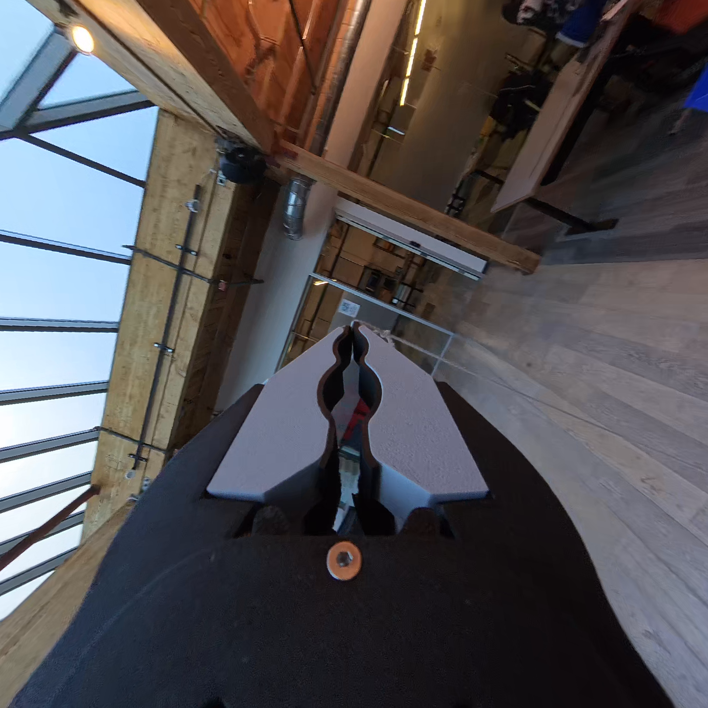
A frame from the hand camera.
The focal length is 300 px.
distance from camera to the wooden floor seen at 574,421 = 6 ft
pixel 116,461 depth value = 13 ft
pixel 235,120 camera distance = 7 ft
